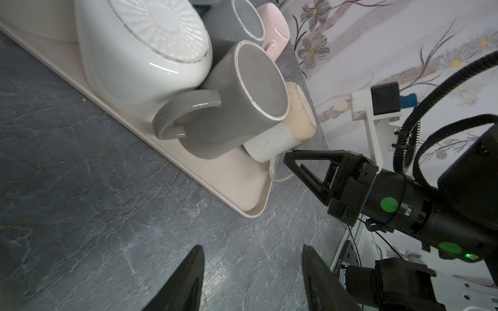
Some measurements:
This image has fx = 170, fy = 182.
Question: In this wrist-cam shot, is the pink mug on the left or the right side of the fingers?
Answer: right

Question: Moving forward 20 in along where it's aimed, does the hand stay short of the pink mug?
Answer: no

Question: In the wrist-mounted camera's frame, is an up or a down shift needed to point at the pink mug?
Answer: up

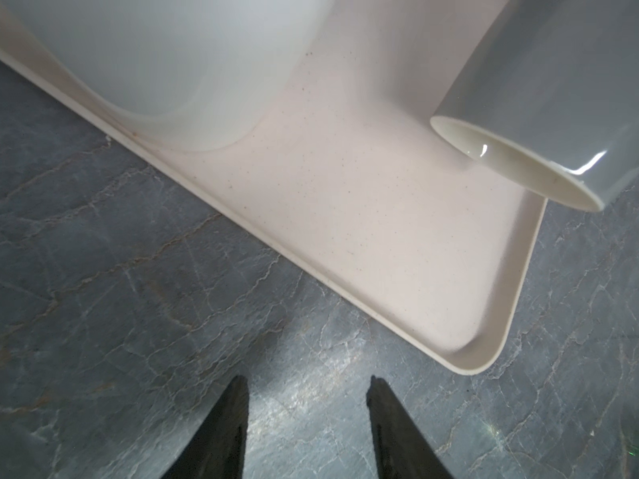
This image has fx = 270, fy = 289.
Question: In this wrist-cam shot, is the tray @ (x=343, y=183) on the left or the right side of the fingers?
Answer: right

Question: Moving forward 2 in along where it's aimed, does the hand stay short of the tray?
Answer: yes

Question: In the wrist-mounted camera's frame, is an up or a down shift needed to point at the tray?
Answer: up

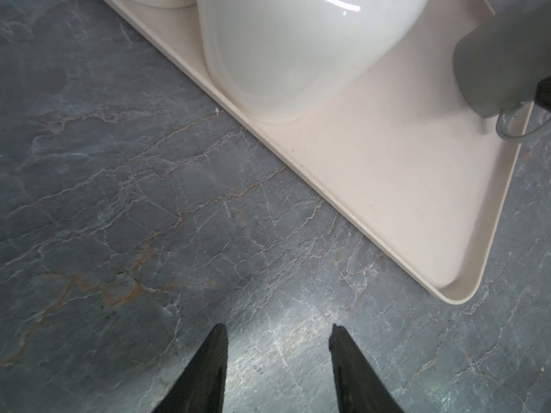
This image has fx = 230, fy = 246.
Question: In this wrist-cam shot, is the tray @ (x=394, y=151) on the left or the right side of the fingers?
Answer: right

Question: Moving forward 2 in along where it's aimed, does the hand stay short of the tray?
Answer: yes

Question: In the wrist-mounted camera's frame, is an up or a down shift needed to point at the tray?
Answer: up

